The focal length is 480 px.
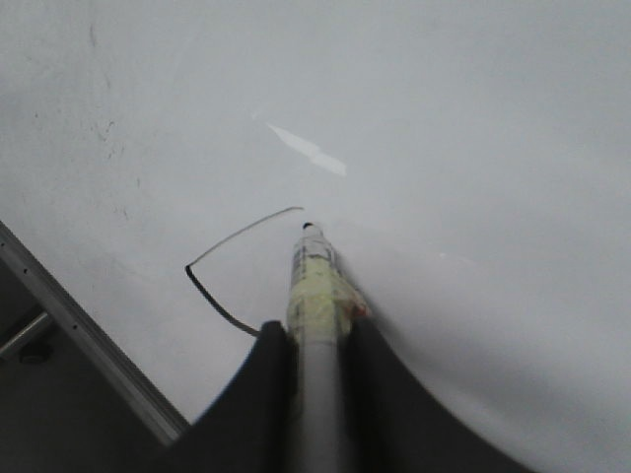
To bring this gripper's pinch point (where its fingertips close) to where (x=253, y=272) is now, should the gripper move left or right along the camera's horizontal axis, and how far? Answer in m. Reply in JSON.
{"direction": "left", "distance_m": 0.031}

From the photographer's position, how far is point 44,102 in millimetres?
302

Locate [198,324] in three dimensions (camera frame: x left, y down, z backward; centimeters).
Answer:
(6.0, 4.9, -23.9)

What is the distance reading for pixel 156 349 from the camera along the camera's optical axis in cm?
25.6

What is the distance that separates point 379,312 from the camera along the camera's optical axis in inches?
7.38

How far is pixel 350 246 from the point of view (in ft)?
0.632

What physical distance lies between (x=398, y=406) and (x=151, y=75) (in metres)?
0.225

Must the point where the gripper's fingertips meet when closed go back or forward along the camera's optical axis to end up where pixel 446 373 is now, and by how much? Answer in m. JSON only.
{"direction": "forward", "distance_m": 0.057}

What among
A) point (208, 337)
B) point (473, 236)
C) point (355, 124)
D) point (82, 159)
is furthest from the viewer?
point (82, 159)

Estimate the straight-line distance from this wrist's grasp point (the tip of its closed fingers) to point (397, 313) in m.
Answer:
0.072

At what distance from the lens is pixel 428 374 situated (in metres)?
0.178

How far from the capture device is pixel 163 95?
245mm

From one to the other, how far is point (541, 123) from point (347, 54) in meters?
0.077

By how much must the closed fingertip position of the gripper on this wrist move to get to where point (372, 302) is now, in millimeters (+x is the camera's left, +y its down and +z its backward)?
(-20, -2, -71)

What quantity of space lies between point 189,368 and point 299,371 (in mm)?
164

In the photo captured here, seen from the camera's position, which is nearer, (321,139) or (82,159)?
(321,139)

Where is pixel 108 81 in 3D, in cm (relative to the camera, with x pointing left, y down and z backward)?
(11.5, -8.0, -26.7)

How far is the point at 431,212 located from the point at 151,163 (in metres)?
0.153

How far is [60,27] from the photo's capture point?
0.950ft

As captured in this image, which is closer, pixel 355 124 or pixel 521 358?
pixel 521 358

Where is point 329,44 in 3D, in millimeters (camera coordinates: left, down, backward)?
(-4, -72, -193)

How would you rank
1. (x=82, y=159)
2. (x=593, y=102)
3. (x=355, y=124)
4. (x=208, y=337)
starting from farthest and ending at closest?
(x=82, y=159)
(x=208, y=337)
(x=355, y=124)
(x=593, y=102)

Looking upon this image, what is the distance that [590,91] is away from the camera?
146 mm

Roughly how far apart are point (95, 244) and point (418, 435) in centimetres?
25.7

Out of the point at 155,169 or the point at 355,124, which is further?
the point at 155,169

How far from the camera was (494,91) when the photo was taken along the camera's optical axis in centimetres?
16.0

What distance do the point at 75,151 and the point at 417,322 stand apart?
0.225 metres
